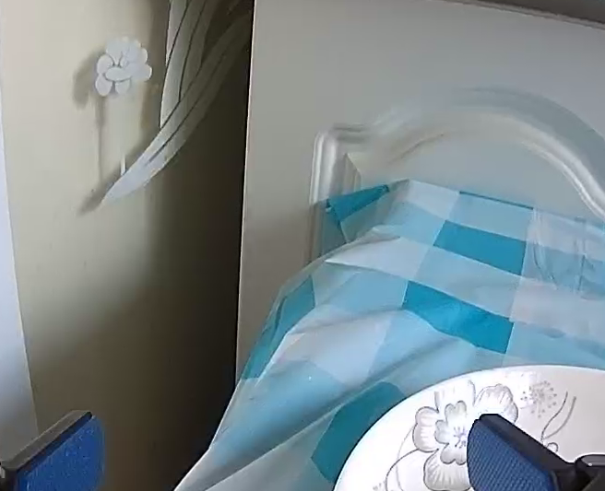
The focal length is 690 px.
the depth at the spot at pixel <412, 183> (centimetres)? 48.3 cm
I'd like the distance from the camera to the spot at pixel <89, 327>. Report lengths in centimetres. 54.5 cm
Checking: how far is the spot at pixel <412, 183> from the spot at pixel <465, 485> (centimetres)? 29.9 cm
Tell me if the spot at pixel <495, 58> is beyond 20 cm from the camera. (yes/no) yes
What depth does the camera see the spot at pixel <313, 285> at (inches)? 13.6 in
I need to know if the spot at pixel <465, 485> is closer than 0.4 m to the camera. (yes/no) yes
